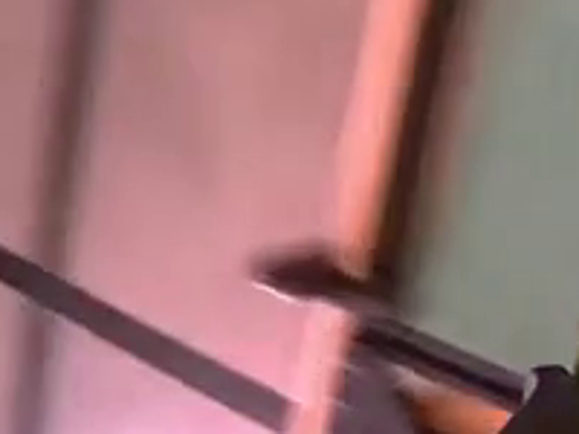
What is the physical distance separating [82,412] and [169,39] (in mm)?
763

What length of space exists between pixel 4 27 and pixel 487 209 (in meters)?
1.62

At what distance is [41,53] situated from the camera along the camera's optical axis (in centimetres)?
183.4

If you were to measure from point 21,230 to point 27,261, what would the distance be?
62mm

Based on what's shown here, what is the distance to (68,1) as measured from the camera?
1.77 meters

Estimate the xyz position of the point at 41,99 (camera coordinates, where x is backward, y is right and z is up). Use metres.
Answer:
(-1.857, -0.429, 0.211)

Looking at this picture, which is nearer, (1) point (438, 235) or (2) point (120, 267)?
(1) point (438, 235)

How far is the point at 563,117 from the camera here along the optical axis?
37.9 centimetres

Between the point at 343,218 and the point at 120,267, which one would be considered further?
the point at 120,267

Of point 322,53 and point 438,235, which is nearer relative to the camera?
point 438,235

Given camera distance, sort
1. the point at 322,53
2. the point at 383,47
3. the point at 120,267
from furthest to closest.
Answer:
1. the point at 120,267
2. the point at 322,53
3. the point at 383,47

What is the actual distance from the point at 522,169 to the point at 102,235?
1493 millimetres

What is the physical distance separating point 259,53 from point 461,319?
1175 mm

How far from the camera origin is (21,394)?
6.708 feet

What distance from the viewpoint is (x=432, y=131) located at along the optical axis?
41.6 centimetres

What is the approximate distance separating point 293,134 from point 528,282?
1146mm

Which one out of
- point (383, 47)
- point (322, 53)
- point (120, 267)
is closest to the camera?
point (383, 47)

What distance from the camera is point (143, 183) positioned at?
1.74 metres

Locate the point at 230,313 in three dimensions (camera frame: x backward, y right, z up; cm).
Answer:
(-167.6, -9.1, -16.7)

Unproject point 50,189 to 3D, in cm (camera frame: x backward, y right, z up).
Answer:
(-188.6, -42.2, 4.9)

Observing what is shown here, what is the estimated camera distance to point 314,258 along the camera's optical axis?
0.45 metres

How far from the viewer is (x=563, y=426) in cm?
8.4

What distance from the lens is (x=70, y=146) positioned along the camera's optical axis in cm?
183.4
